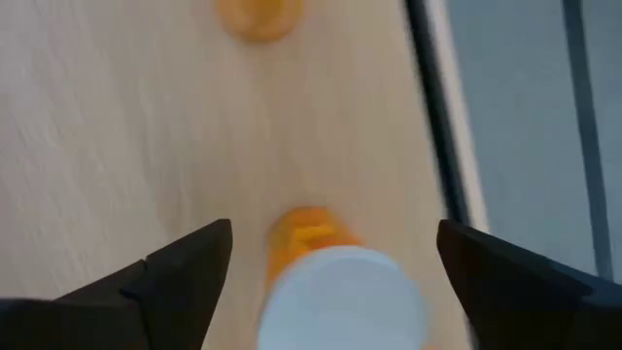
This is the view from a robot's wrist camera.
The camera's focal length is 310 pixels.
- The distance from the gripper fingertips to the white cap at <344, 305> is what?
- 3.1 cm
